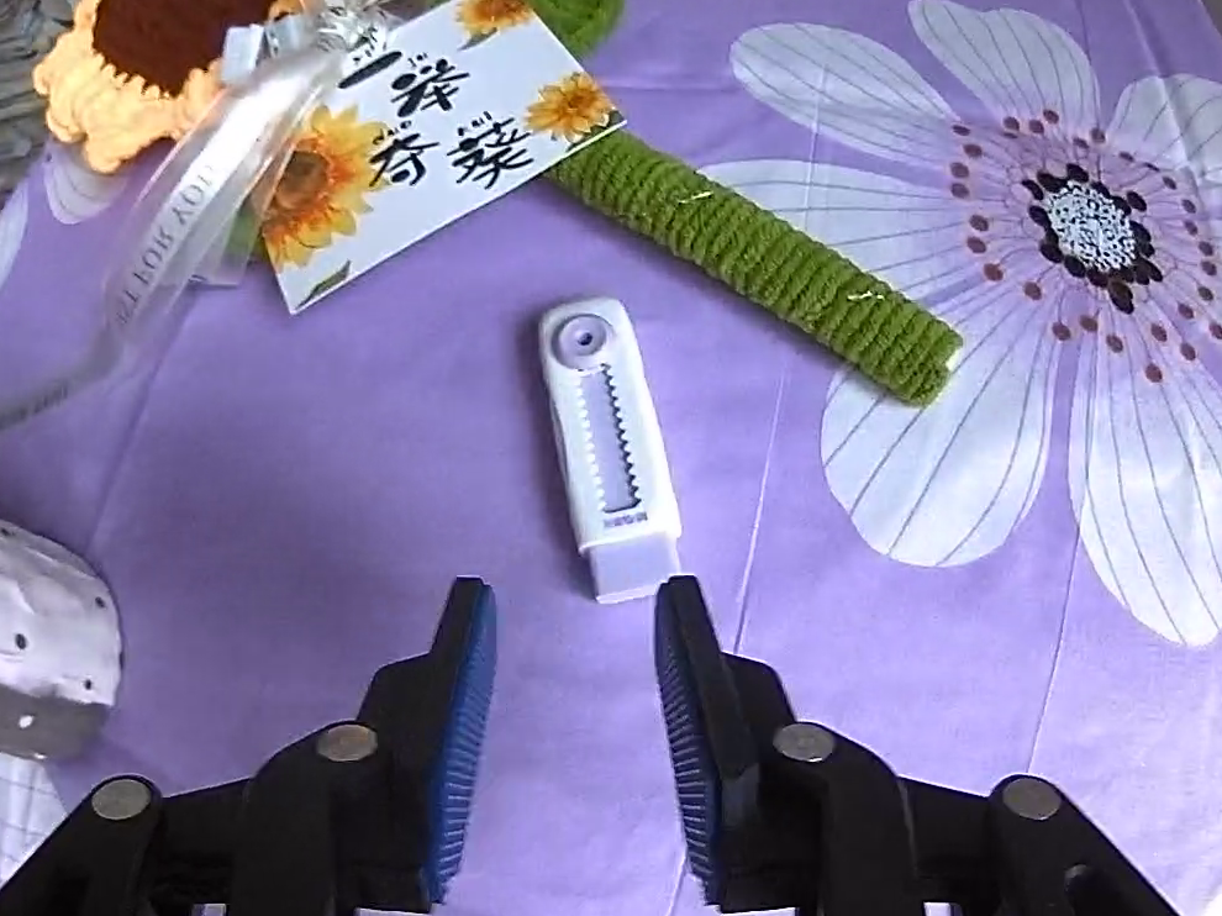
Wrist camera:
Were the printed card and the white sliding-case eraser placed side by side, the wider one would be the printed card.
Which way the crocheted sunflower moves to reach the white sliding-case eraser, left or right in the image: right.
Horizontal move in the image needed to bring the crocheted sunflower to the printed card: right.
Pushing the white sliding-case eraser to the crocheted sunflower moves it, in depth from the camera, farther
